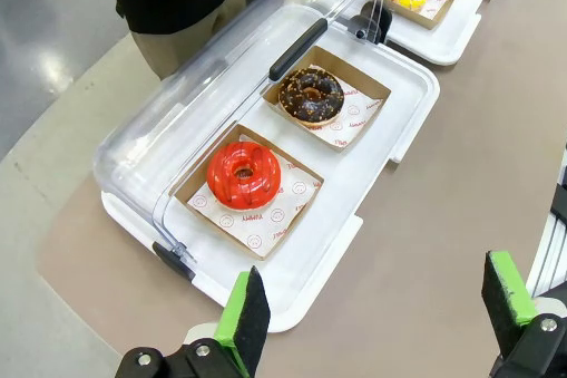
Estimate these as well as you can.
Planning a pinch grasp: is the red donut @ <243, 171> narrower than the 1.8 in finger gap? (Y/N)
N
distance the red donut @ <243, 171> and the chocolate donut @ <310, 93>
5.9 in
